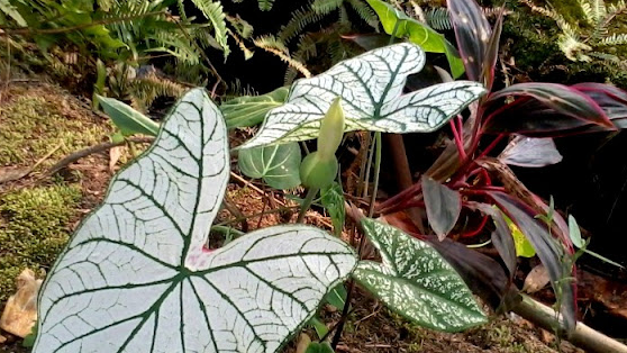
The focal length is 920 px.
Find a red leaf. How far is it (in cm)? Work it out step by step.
Position in the image: (545, 254)
Endpoints: (497, 191), (578, 315)
Span in the image = √((578 - 497)² + (315 - 191)²) = 148 px
True span ≈ 13.8 cm
Depth = focal length · true span / span in the image = 920 · 13.8 / 148 = 85.8 cm
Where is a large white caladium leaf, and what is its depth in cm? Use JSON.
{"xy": [169, 298], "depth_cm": 66.5}
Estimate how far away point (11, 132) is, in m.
1.032
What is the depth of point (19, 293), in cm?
85.7
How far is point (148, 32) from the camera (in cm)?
121.2
